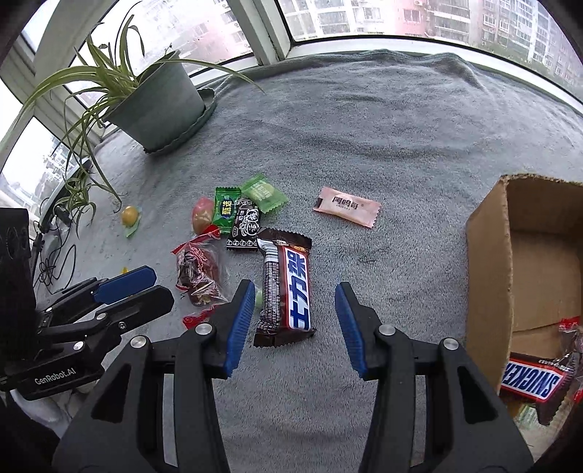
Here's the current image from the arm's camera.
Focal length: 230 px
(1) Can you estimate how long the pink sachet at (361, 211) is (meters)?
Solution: 0.048 meters
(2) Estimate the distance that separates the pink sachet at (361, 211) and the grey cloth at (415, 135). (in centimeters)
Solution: 10.2 centimeters
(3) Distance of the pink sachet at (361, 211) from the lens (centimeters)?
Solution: 16.2 centimeters
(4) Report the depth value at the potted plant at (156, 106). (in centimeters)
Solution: 22.2 centimeters
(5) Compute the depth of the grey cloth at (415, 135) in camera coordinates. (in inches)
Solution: 7.0 inches
